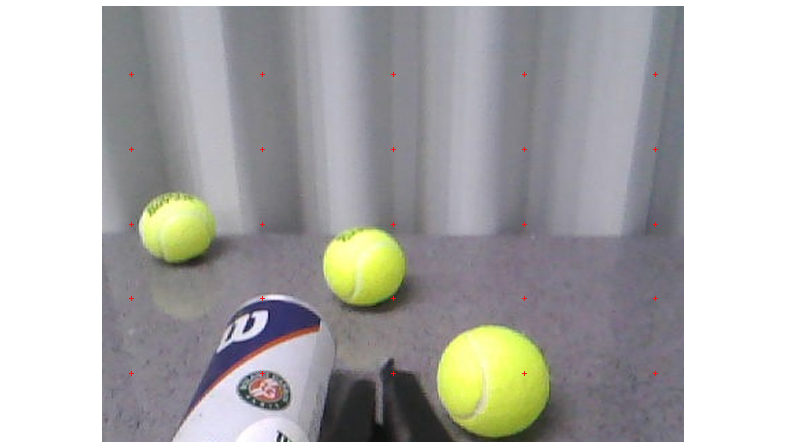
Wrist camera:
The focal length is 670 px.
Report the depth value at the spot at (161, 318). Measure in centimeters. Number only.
55.1
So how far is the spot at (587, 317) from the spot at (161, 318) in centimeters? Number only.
34.9
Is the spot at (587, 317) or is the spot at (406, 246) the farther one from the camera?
spot at (406, 246)
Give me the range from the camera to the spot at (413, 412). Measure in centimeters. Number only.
9.7
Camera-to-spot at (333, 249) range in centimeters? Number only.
54.9
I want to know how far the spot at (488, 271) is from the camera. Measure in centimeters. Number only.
62.4
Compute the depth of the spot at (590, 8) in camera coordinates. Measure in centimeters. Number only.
62.8
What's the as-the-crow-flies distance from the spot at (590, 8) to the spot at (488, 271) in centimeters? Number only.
25.7
